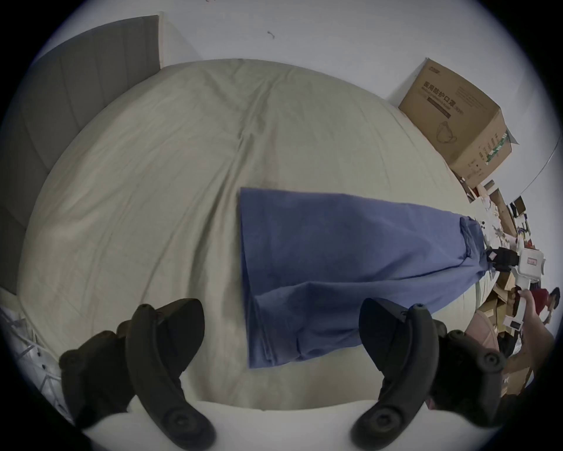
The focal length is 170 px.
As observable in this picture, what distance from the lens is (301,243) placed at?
15.8cm

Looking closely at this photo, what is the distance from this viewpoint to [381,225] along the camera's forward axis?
182 millimetres

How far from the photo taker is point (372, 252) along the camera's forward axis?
6.50 inches

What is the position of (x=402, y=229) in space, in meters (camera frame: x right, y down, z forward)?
(0.166, 0.004, 0.191)

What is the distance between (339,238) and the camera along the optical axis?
0.166 metres

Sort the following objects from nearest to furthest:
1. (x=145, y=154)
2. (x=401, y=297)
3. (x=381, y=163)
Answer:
(x=401, y=297)
(x=145, y=154)
(x=381, y=163)

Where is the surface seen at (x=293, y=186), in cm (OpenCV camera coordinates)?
(1.3, -4.6, 19.0)

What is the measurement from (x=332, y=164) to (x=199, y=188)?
18.1cm

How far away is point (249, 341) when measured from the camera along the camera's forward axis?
0.368 feet

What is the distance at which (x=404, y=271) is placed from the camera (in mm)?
164

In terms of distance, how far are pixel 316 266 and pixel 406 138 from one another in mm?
588

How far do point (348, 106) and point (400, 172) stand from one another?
0.923 feet

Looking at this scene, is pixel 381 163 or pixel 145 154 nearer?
pixel 145 154

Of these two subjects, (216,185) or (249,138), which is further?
(249,138)

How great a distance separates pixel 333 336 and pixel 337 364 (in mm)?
33

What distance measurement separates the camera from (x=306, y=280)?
14.4 cm

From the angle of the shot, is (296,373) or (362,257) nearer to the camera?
(296,373)

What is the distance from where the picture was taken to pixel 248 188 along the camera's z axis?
0.570 feet

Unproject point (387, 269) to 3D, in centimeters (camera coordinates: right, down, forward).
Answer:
(12.1, 5.0, 16.2)

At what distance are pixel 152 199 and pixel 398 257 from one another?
295 millimetres

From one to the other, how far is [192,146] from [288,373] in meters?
0.281

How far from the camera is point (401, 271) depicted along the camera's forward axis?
16.3 centimetres

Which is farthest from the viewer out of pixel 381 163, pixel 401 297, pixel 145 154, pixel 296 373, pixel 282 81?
pixel 282 81
